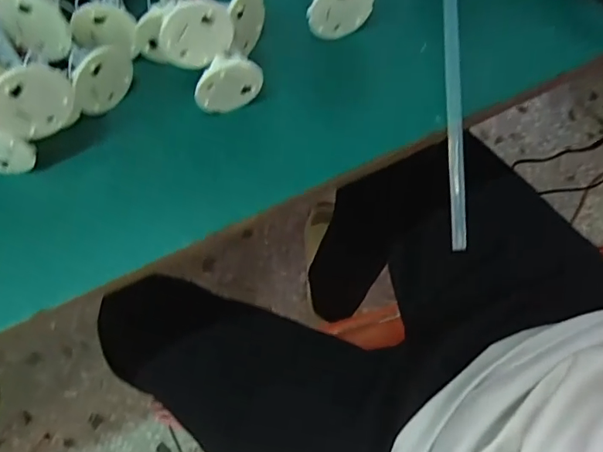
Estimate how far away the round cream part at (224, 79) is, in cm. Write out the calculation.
Edge pixels: (196, 84), (263, 84)
True size: about 3.8 cm
Apparent size = 263 - 196 = 67 px
Focal length: about 490 px
Distance = focal length * true size / apparent size = 490 * 3.8 / 67 = 27.8 cm
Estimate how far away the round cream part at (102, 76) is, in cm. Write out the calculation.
Edge pixels: (102, 45), (102, 114)
True size: about 3.9 cm
Apparent size = 114 - 45 = 69 px
Distance = focal length * true size / apparent size = 490 * 3.9 / 69 = 27.7 cm
